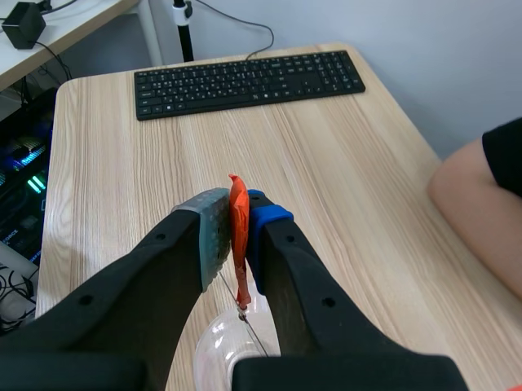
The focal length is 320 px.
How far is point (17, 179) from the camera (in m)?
0.762
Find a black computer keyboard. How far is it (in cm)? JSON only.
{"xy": [198, 89], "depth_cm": 57.1}
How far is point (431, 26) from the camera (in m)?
0.599
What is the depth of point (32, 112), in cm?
87.9
